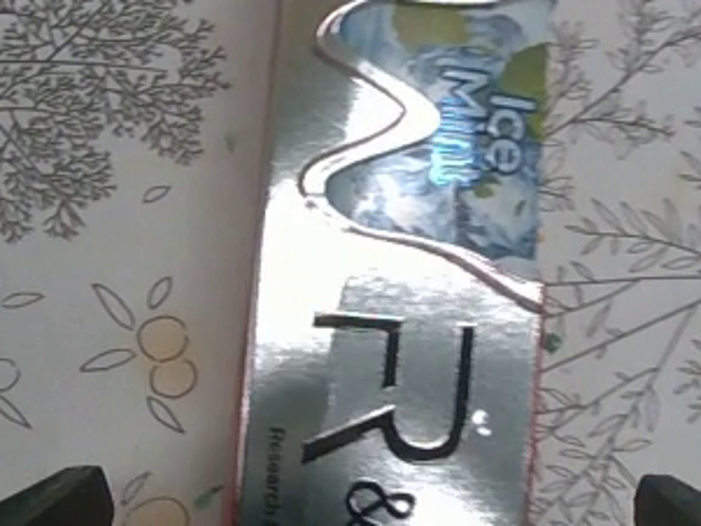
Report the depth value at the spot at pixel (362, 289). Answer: 5.7 inches or so.
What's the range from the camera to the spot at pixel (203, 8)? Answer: It's 7.5 inches away.
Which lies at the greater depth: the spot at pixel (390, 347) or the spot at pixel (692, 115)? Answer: Looks like the spot at pixel (692, 115).
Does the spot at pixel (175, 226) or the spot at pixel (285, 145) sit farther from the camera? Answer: The spot at pixel (175, 226) is further.
